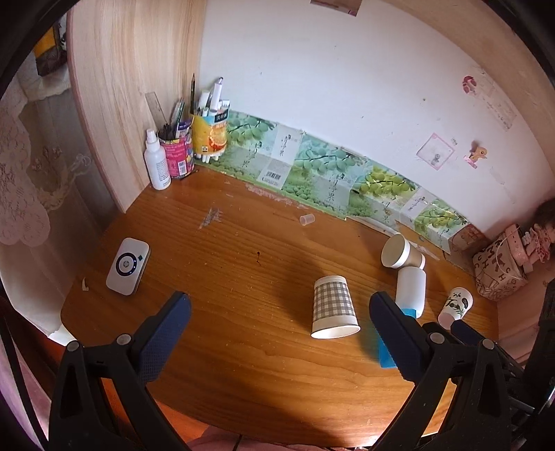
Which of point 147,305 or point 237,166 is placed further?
point 237,166

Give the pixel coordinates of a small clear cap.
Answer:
(307, 219)

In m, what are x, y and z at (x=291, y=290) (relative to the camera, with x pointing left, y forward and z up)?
(-0.021, 0.337, -0.095)

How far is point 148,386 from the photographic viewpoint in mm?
204

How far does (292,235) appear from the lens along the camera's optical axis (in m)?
0.396

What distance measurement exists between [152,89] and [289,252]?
15.38 inches

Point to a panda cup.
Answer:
(455,305)

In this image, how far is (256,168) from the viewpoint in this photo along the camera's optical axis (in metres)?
0.473

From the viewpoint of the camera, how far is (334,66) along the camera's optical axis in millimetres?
295

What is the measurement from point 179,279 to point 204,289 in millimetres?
43

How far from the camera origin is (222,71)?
1.149 feet

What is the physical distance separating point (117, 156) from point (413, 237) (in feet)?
2.199

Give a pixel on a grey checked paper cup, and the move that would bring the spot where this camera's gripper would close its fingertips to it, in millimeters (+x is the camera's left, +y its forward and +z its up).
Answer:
(334, 306), offset (-78, 143, -67)

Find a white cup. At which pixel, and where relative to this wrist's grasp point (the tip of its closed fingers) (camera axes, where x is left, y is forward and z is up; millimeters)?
(410,289), offset (-245, 199, -71)

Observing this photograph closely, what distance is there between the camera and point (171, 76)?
28.7 cm

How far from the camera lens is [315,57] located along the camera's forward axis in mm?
289

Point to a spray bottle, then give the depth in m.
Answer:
(156,162), 0.332 m

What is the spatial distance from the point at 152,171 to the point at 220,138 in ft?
0.517

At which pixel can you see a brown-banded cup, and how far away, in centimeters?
[401,250], 35.6 centimeters

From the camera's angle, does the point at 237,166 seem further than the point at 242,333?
Yes

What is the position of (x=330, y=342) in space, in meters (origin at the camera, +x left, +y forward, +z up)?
(-0.084, 0.301, -0.176)

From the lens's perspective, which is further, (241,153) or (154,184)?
(241,153)

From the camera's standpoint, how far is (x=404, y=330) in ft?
0.231
